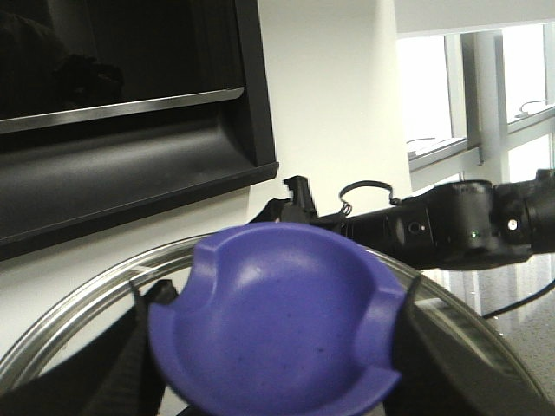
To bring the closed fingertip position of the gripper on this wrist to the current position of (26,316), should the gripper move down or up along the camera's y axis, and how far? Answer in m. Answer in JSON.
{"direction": "down", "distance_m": 0.106}

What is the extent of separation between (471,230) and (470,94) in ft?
5.184

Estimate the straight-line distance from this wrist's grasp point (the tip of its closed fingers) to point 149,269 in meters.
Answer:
0.082

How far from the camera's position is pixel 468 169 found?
67.75 inches

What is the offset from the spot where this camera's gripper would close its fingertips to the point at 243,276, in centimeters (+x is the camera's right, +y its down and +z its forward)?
(-0.9, -1.0, 0.1)

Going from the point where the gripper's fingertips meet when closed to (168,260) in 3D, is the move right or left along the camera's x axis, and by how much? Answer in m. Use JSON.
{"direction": "left", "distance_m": 0.046}

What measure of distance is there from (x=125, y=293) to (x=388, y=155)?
0.797m

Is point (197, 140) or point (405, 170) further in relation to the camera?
point (405, 170)

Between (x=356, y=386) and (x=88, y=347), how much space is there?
5.3cm

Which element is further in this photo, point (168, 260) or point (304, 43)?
point (304, 43)

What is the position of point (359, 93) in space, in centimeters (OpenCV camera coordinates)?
(14.9, -17.9, 78.4)

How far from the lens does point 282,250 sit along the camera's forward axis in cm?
12.4

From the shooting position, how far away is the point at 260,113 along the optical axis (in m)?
0.569

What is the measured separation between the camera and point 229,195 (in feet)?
2.075

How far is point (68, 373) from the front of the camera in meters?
0.074

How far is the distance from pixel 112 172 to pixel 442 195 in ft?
1.172

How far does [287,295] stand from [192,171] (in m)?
0.446

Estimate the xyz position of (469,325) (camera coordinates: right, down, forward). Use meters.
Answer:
(0.073, 0.052, 0.165)

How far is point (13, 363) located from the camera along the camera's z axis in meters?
0.142

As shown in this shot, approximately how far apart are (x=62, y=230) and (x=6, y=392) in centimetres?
41.0

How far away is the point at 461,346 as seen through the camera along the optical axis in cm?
8.6

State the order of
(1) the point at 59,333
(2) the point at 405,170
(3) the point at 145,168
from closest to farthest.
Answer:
(1) the point at 59,333
(3) the point at 145,168
(2) the point at 405,170

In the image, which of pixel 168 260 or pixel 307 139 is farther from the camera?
pixel 307 139

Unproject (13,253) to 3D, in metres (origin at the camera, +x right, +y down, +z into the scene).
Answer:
(-0.253, 0.060, 0.413)

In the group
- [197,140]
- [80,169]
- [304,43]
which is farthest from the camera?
[304,43]

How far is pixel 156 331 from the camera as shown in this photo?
0.095 meters

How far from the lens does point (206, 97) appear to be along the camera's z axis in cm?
52.6
